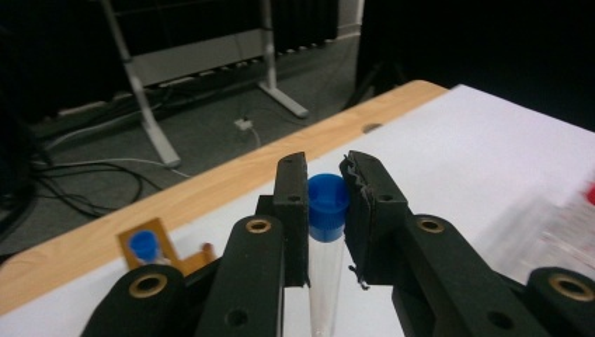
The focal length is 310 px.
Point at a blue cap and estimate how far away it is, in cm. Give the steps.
Position in the image: (326, 208)
Edge pixels: (329, 173), (329, 242)
Size in the image = 242 − 173 = 69 px
True size ≈ 2.2 cm
Depth = focal length × true size ÷ size in the image = 310 × 2.2 ÷ 69 = 9.9 cm
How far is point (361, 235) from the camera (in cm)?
8.3
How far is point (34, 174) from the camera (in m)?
1.364
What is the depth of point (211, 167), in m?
1.393
